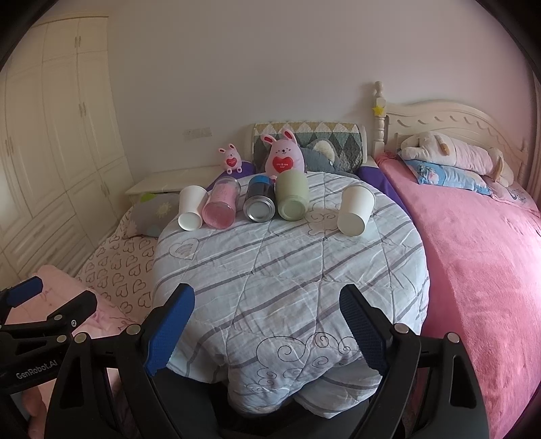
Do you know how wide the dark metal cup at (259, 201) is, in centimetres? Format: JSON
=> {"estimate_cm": 5.5}
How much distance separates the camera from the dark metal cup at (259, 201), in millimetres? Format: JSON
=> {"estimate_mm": 394}
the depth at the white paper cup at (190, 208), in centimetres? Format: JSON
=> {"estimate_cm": 39.7}
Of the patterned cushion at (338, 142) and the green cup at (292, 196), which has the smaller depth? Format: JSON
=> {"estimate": "green cup"}
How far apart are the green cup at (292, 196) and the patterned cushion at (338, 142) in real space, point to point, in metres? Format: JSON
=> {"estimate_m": 0.884}
